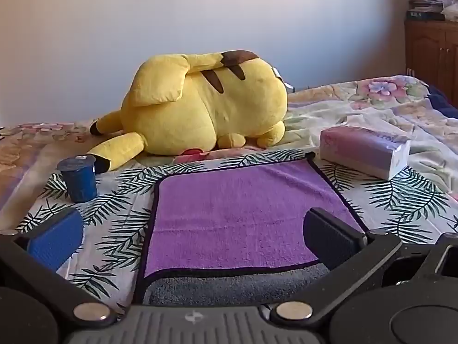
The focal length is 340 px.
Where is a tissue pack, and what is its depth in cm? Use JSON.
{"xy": [365, 151], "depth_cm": 53.5}
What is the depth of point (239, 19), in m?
1.70
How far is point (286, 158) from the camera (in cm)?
64.9
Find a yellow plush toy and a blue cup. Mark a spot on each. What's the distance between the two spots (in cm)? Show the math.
Yellow plush toy: at (206, 107), depth: about 75.7 cm
Blue cup: at (78, 178), depth: about 54.0 cm
Offset across the image: about 25.3 cm
Depth offset = 75.7 - 54.0 = 21.7 cm
Total distance = sqrt(offset across the image^2 + depth offset^2) = sqrt(25.3^2 + 21.7^2) = 33.3 cm
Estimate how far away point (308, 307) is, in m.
0.06
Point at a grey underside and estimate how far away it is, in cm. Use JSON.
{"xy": [220, 289], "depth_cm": 31.8}
